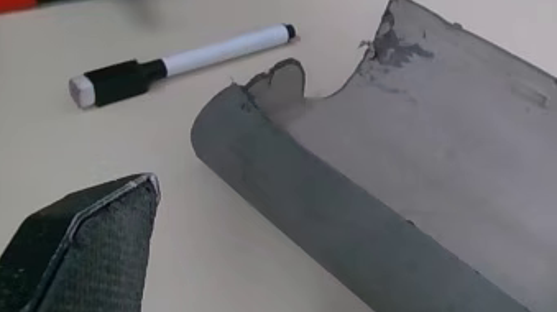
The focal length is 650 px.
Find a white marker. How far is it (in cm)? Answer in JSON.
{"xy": [102, 87], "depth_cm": 26.5}
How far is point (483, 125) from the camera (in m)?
0.276
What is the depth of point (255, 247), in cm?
22.0
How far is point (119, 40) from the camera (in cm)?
30.8
